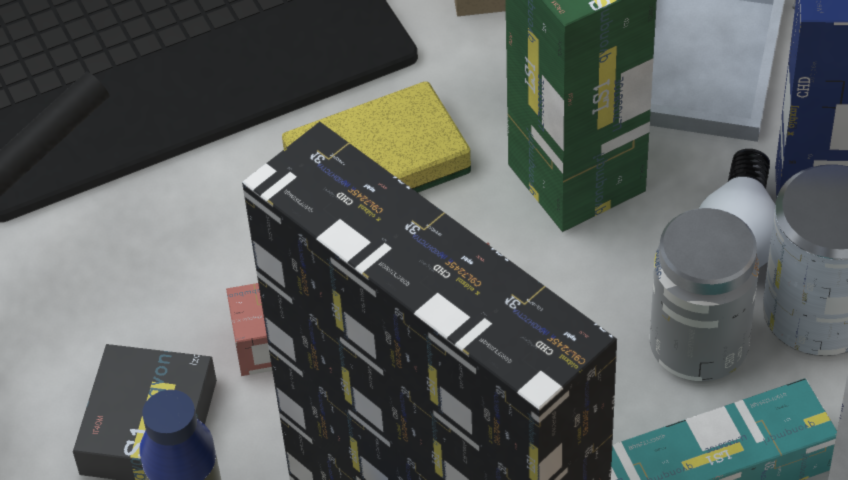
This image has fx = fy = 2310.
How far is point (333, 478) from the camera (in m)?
1.36
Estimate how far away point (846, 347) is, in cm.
146.9
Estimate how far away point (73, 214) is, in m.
1.57
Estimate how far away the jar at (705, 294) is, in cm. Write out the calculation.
Physical size ~ 6.2 cm
Edge pixels: (652, 291), (754, 297)
Apparent size = sqrt((754 - 652)**2 + (297 - 291)**2) = 102 px
Depth = focal length * physical size / apparent size = 2310 * 6.2 / 102 = 140.4 cm
